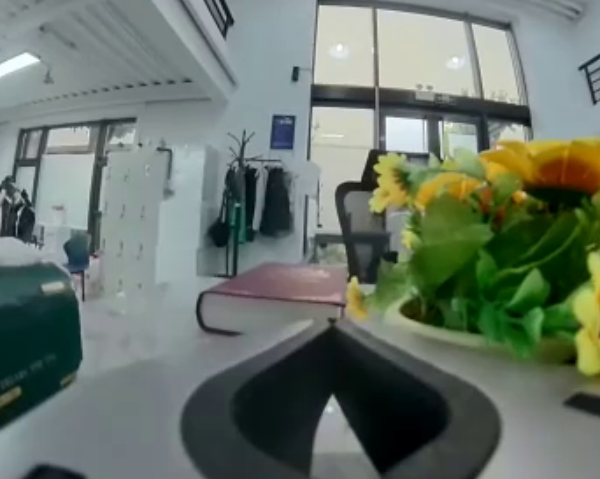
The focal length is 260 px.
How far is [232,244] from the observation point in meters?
2.83

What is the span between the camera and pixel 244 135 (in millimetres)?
2669

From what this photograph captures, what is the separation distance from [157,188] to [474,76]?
15.129 ft

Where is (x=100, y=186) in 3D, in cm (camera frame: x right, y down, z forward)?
(-309.2, -68.6, 360.0)

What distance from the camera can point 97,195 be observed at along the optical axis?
3.56 metres

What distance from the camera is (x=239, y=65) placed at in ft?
9.81

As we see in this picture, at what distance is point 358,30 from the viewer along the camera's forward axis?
3061mm

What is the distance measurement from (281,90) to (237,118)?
66.0 cm

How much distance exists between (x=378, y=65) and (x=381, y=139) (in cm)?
112.5

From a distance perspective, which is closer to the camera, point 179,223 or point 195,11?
point 195,11

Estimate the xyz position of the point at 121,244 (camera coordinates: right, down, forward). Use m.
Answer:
(-2.055, 0.122, 2.847)

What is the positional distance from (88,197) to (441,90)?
541.6 centimetres

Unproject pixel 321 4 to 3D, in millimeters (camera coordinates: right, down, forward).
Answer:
(241, -3582, 3062)

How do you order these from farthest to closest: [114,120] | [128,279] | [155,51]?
[114,120] > [128,279] > [155,51]

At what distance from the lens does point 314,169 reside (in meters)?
2.86

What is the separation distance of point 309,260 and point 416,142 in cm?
211.4

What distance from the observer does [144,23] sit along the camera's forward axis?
154.0 centimetres

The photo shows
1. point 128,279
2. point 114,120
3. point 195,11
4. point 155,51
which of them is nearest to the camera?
point 195,11

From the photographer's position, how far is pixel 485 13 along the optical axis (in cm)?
272.5

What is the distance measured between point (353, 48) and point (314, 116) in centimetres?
123.6

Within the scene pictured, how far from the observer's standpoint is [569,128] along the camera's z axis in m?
2.59

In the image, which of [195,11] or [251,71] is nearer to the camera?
[195,11]
